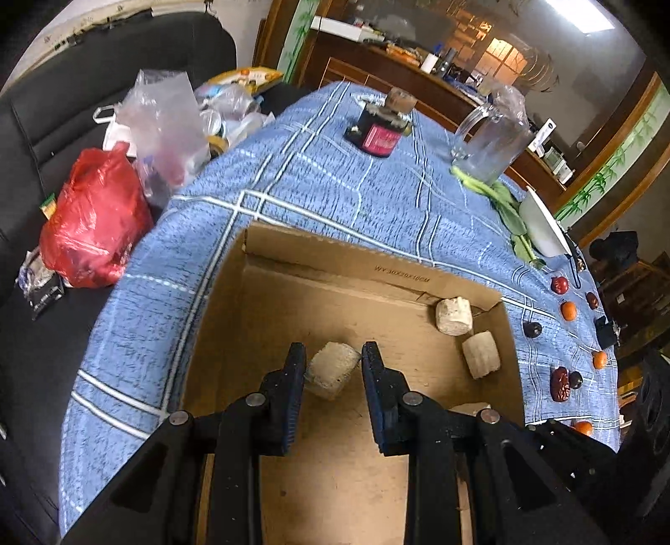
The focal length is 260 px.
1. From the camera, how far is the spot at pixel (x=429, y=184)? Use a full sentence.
From the look of it, the spot at pixel (x=429, y=184) is 289mm from the camera.
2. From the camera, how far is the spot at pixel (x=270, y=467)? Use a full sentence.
The z-distance from the camera to the spot at pixel (x=270, y=467) is 104mm.
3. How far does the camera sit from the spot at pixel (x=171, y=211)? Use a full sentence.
From the lens, the spot at pixel (x=171, y=211) is about 157mm away.
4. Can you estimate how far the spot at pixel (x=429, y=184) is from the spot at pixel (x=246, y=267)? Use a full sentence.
The segment joining the spot at pixel (x=246, y=267) and the spot at pixel (x=429, y=184) has a length of 247mm.
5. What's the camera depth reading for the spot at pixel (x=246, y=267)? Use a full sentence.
The scene depth at the spot at pixel (x=246, y=267) is 154mm.
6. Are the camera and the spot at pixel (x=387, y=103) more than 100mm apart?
Yes
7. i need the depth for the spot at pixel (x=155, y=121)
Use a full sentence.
The camera sees the spot at pixel (x=155, y=121) at a depth of 321mm.
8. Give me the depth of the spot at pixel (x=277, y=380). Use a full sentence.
The camera's distance to the spot at pixel (x=277, y=380) comes out to 90mm.
